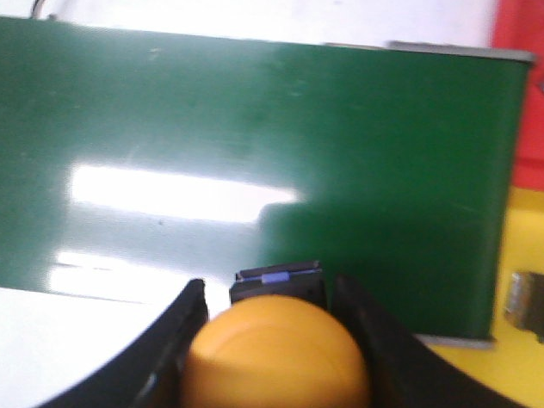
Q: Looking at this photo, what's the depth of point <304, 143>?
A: 8.9 inches
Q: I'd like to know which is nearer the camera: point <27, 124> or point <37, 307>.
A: point <27, 124>
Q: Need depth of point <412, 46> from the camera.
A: 8.8 inches
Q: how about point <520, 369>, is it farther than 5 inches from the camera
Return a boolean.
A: true
